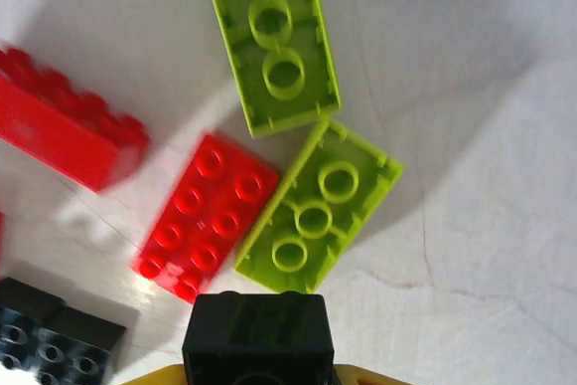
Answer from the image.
the on-screen vertical direction for getting the small black lego @ (257, 369) to the red lego @ (208, 217) is up
Pushing the red lego @ (208, 217) to the small black lego @ (257, 369) moves it, in depth from the camera, closer
